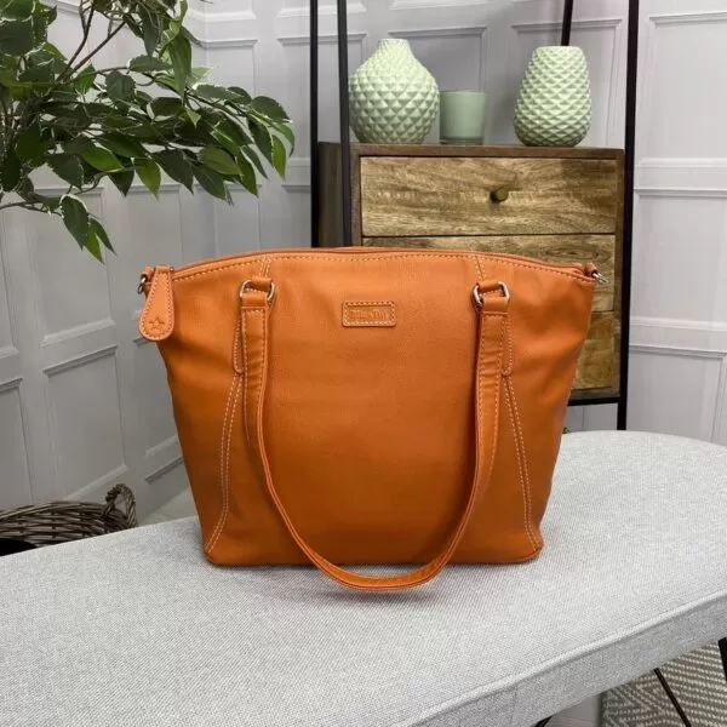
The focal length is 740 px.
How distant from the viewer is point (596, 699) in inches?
48.6

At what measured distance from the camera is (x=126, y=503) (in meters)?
1.06

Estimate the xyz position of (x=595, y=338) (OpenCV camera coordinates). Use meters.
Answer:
(0.44, -0.05, 1.41)

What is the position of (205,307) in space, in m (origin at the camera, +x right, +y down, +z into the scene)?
(-0.14, -0.05, 0.68)

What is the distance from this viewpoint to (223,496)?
70cm

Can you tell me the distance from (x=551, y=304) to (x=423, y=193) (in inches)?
24.3

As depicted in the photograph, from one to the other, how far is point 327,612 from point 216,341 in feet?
0.85

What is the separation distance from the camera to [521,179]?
131 centimetres

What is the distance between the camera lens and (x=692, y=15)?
58.6 inches

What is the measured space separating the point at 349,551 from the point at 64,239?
916 millimetres

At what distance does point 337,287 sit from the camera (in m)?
0.67

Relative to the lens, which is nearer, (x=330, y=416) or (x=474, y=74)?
(x=330, y=416)

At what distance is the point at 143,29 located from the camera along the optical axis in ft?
1.98

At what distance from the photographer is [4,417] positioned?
1236mm

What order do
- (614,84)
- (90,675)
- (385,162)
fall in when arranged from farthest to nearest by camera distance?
(614,84), (385,162), (90,675)

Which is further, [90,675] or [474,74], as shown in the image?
[474,74]

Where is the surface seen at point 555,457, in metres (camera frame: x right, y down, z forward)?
(0.19, 0.09, 0.72)

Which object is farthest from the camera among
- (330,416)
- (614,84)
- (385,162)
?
(614,84)

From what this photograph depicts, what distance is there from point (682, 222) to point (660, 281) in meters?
0.14

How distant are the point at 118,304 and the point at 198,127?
83 centimetres

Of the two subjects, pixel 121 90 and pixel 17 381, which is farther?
pixel 17 381

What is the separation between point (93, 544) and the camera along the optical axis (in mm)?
766

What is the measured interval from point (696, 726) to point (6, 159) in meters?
1.25
